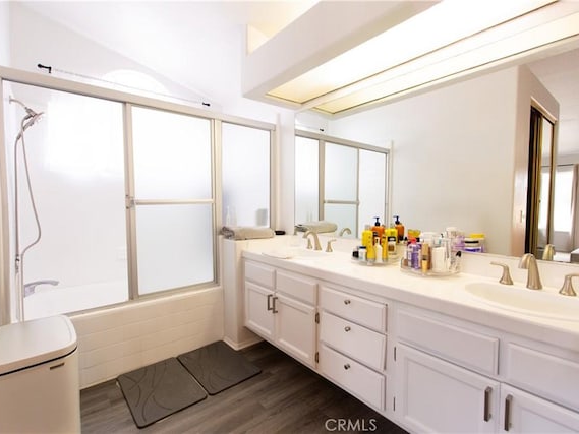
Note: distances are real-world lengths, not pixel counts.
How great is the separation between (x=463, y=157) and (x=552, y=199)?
0.44m

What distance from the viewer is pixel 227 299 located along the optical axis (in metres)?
2.53

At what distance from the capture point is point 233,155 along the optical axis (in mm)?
2692

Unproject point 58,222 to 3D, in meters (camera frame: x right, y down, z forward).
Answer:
(-2.37, 0.05, 2.84)

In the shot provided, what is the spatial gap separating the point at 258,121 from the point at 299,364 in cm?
220

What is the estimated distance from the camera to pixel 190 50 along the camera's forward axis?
268cm

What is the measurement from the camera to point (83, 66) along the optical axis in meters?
2.87

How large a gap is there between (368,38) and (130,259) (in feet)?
7.07

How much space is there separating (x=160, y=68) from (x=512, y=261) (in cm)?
375

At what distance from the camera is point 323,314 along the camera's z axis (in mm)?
1692

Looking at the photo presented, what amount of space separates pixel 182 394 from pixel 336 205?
176 centimetres

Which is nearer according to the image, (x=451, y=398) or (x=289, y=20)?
(x=451, y=398)

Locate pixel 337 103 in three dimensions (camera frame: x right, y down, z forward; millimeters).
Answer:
(371, -886, 2183)

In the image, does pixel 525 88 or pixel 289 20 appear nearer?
pixel 525 88

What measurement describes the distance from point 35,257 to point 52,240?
0.70ft

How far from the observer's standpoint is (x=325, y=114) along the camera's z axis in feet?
7.66

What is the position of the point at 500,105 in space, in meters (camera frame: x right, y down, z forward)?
(1.09, -0.58, 1.46)

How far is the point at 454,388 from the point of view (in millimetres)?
1146

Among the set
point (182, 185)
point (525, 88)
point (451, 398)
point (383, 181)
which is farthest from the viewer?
point (182, 185)

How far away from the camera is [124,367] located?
2058mm

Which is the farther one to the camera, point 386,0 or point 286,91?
point 286,91

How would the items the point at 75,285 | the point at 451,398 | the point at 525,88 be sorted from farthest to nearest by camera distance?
the point at 75,285 → the point at 525,88 → the point at 451,398

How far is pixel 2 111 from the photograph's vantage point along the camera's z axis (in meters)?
1.63
